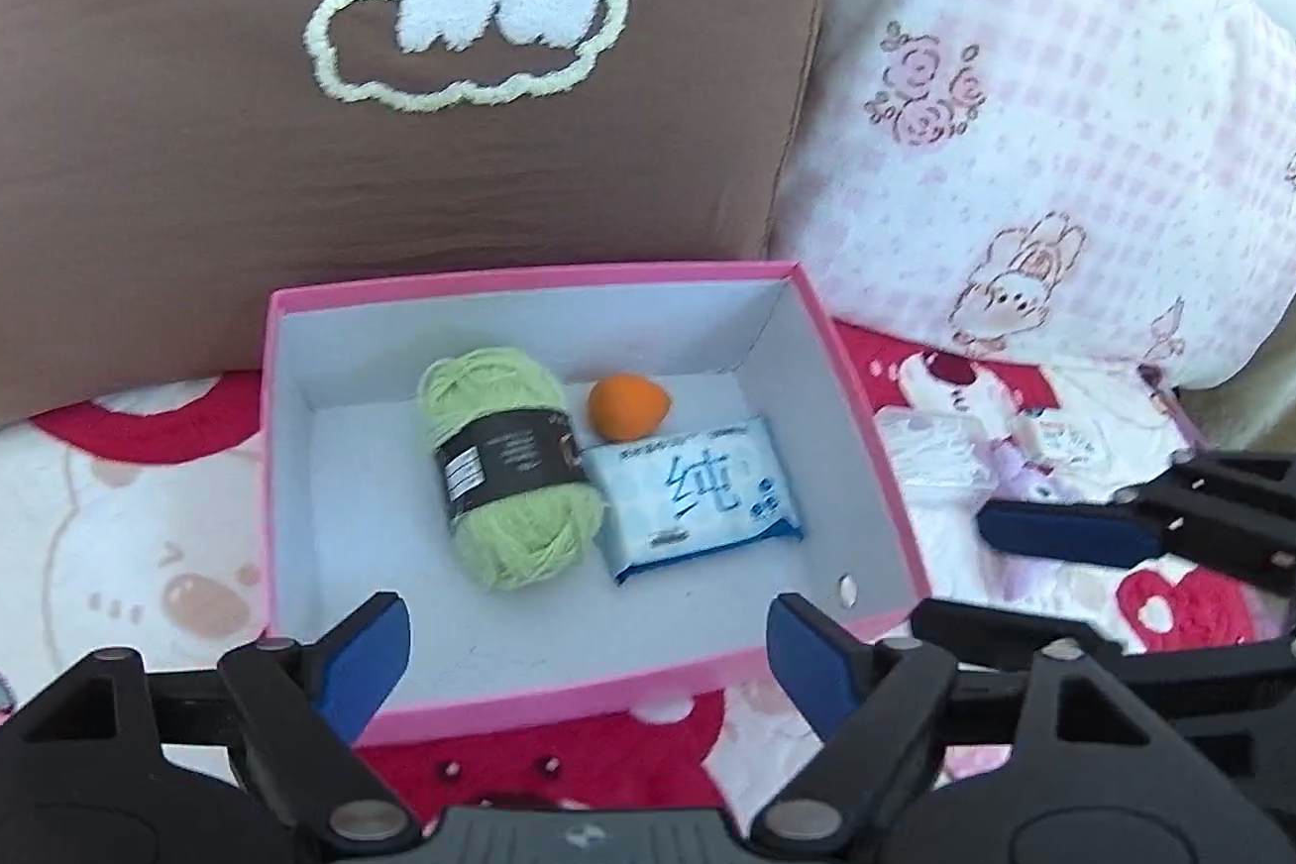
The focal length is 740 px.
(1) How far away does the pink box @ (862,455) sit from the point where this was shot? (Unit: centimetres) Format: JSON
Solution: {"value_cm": 36.1}
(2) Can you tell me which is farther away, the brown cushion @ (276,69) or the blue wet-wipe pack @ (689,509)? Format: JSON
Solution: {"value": "blue wet-wipe pack"}
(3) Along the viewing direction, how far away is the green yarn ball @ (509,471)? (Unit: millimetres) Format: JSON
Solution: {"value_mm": 352}
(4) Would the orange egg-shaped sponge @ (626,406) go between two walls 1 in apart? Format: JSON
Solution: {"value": false}
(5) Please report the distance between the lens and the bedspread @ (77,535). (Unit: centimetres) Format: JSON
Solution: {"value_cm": 36.4}
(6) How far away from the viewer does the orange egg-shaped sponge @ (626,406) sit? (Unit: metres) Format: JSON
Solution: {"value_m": 0.428}
